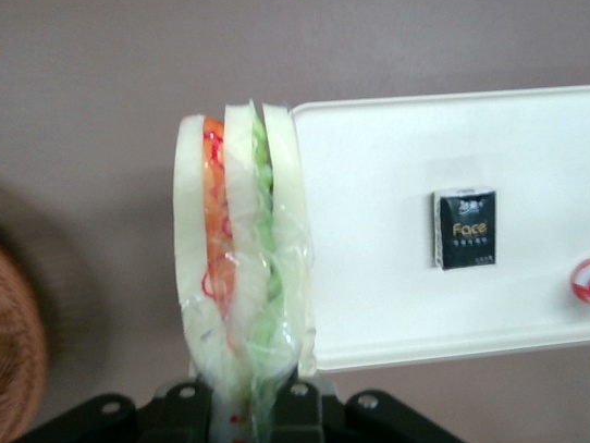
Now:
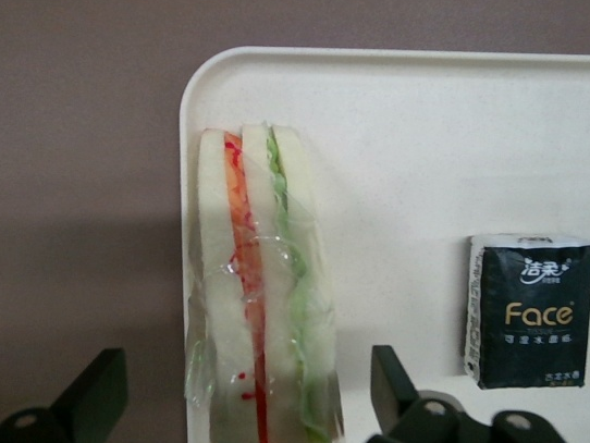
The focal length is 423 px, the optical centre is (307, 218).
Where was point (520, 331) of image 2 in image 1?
[461, 238]
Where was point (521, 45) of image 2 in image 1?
[454, 86]
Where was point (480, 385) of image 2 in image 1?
[443, 269]
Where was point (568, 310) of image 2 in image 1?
[484, 225]
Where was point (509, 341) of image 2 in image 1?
[456, 243]
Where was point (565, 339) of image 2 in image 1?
[483, 239]
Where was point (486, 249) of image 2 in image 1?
[441, 198]
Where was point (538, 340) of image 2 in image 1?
[470, 241]
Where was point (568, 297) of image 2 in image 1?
[483, 218]
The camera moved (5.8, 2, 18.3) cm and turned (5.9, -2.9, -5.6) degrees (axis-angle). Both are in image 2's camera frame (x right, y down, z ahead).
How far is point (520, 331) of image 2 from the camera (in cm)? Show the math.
Match in image 1: (461, 238)
Lens distortion: small
With the camera's turn undone = (461, 238) rotated by (-5.9, 2.9, 5.6) degrees = (483, 299)
Shift in x = 483 - 520 = -37 px
Pixels from centre = 483 - 307 = 176 px
Depth = (focal length · move right - pixels from centre · move ahead) / shift = (423 · 5.8 - 176 · 18.3) / (-37) = (2453.4 - 3220.8) / (-37) = -767.4 / (-37) = 20.7 cm
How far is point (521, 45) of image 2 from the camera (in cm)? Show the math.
Match in image 1: (454, 86)
Lens distortion: small
With the camera's turn undone = (454, 86) rotated by (-5.9, 2.9, 5.6) degrees = (485, 146)
Shift in y = 146 - 45 = 101 px
Pixels from centre = 146 - 218 = -72 px
Depth = (focal length · move down - pixels from centre · move ahead) / shift = (423 · 2 - (-72) · 18.3) / 101 = (846 - (-1317.6)) / 101 = 2163.6 / 101 = 21.4 cm
